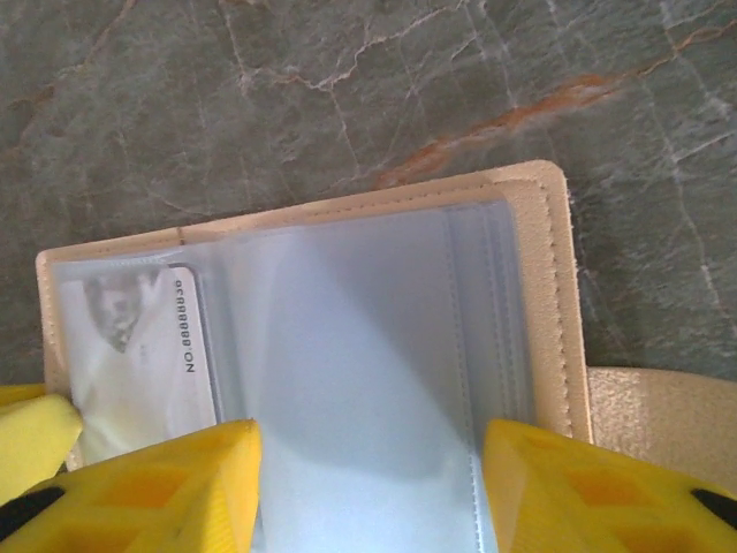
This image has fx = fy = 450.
Q: Is the whitish card at 138,358 set back farther from the camera than the card holder at 541,288? True or false?
A: True
Q: How far from the camera would you say pixel 440,439 is? No need to be exact.
A: 10 cm
Q: At what distance from the camera does pixel 136,72 appear? No need to be exact.
A: 14 cm
